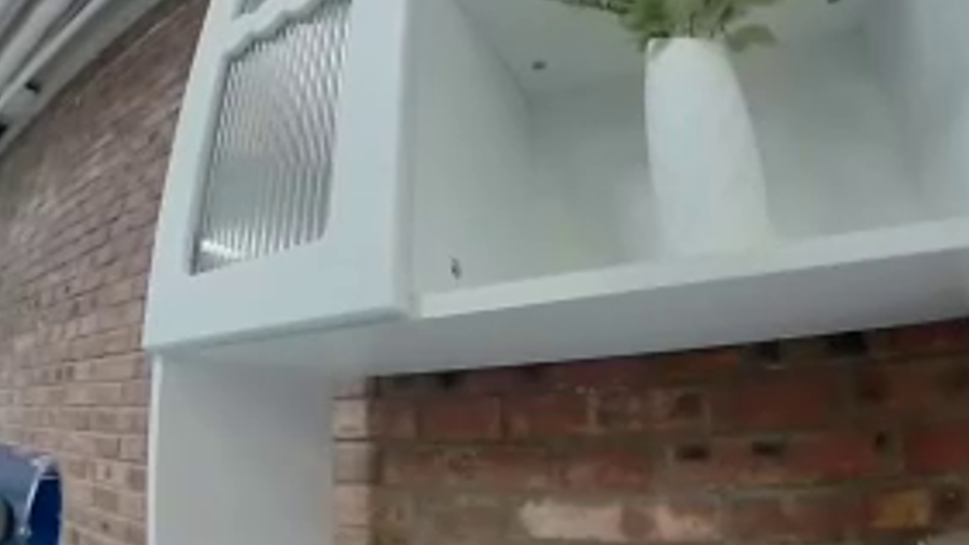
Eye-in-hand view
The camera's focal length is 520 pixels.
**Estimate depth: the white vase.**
around 318 mm

